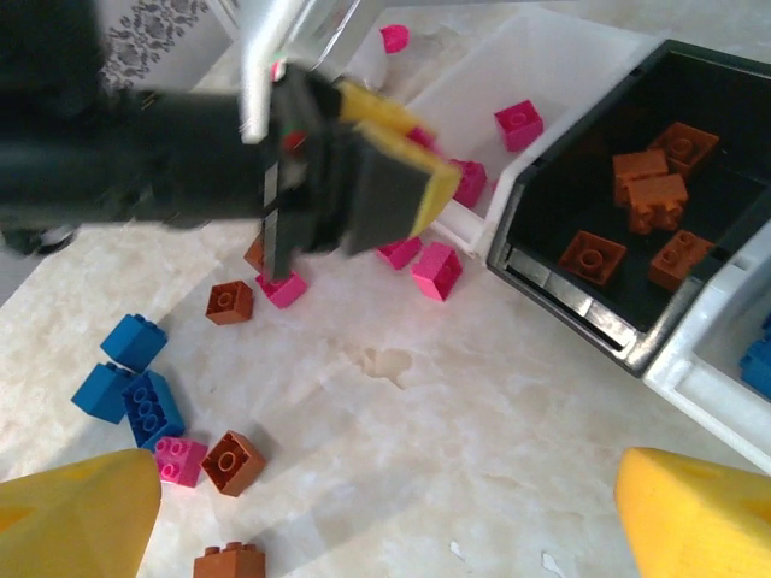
If you stood behind the camera looking the way it points, which hand would be on the side of the pink brick located at (181, 456): left or right? Left
If this image is rotated 90 degrees clockwise, would the pink brick located at (181, 456) end up below or above the gripper? Above
Would denying that the orange-brown brick located at (239, 560) is to the right of the orange-brown lego located at (593, 258) be a mistake? No
If the gripper's lateral error is its position minus the orange-brown brick located at (239, 560)'s, with leftward positive in the camera view, is that error negative or positive? Negative
If this picture were rotated 90 degrees clockwise, which of the orange-brown lego located at (593, 258) or the pink brick located at (181, 456) would be further left? The pink brick
Someone sharing the camera's viewpoint is told to glance toward the orange-brown lego located at (593, 258). With 12 o'clock straight ahead, should they glance nearer 3 o'clock or 9 o'clock? 3 o'clock
